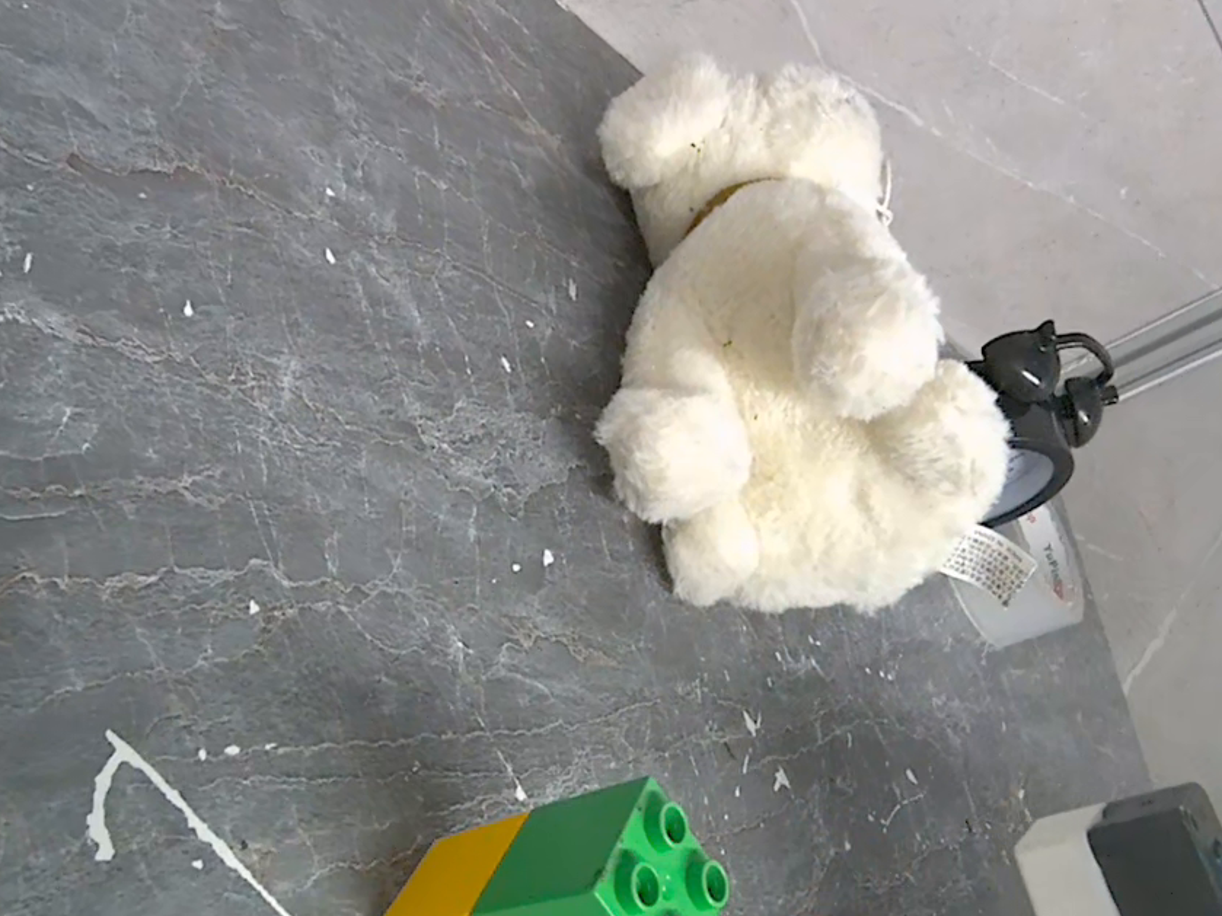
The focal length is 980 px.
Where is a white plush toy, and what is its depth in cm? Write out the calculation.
Pixel: (803, 439)
Edge pixels: (647, 77), (875, 606)
Span in pixels = √((875 - 647)² + (606 - 77)²) = 576 px
True span ≈ 22.6 cm
Distance = focal length · true span / span in pixels = 980 · 22.6 / 576 = 38.5 cm
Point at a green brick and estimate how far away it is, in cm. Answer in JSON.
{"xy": [599, 906], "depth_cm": 19.3}
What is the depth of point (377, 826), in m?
0.251
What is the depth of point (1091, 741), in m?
0.667
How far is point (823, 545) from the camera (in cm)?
36.8
